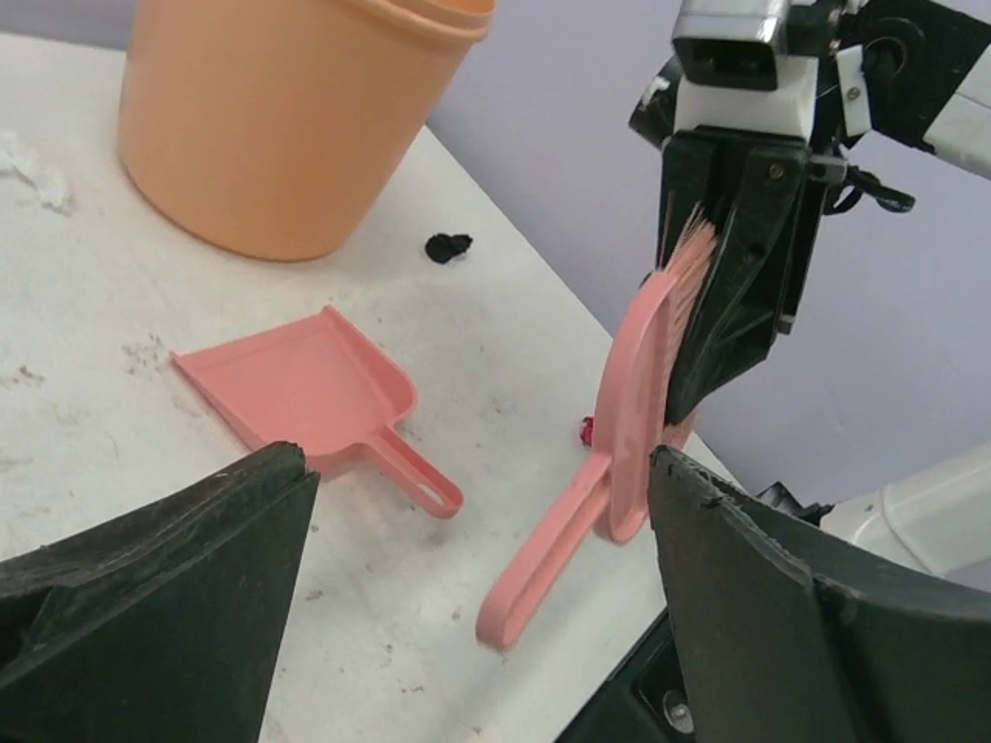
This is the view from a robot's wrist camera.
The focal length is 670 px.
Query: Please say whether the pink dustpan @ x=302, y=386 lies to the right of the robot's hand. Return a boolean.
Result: false
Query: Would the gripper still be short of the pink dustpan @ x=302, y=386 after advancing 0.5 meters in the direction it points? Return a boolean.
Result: false
